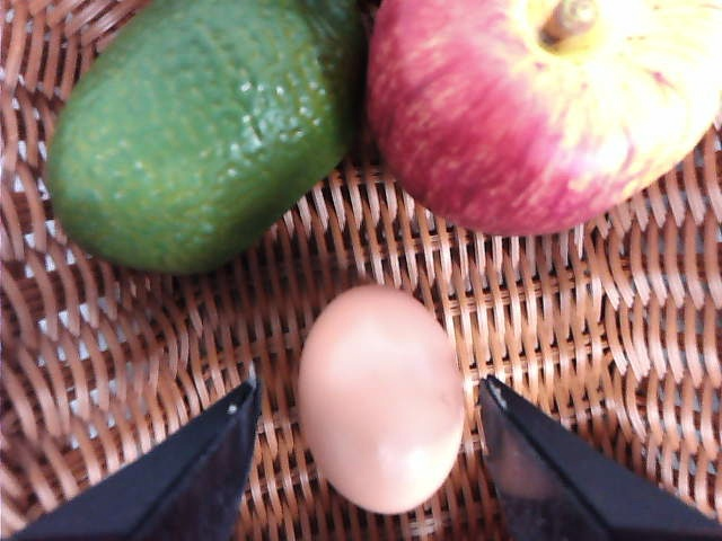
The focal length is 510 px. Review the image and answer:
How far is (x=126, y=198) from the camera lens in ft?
0.339

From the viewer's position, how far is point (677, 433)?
14.7 centimetres

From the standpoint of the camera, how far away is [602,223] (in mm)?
154

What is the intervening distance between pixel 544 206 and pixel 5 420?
0.119 metres

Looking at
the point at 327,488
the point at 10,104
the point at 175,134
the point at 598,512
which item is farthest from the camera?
the point at 327,488

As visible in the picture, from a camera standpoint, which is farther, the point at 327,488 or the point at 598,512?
the point at 327,488

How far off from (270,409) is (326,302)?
1.53 inches

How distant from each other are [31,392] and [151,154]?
0.063m

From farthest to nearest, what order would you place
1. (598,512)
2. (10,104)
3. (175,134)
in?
1. (10,104)
2. (175,134)
3. (598,512)

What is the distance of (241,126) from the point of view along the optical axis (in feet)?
0.334

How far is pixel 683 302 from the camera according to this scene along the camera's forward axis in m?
0.139

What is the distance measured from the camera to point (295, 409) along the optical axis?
16.2 cm

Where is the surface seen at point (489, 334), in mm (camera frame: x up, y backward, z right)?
(-20, -161, 36)

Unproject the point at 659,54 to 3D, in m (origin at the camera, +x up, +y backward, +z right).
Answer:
(0.036, -0.086, 0.047)

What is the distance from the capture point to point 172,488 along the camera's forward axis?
80 mm

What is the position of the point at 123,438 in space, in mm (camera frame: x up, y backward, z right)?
(-44, -134, -66)

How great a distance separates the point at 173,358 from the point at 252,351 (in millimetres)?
23

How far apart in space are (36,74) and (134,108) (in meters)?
0.050

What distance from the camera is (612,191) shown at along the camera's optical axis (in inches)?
3.77

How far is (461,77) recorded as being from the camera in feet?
0.284

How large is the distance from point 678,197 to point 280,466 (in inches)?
5.53

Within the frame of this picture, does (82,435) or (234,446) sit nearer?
(234,446)
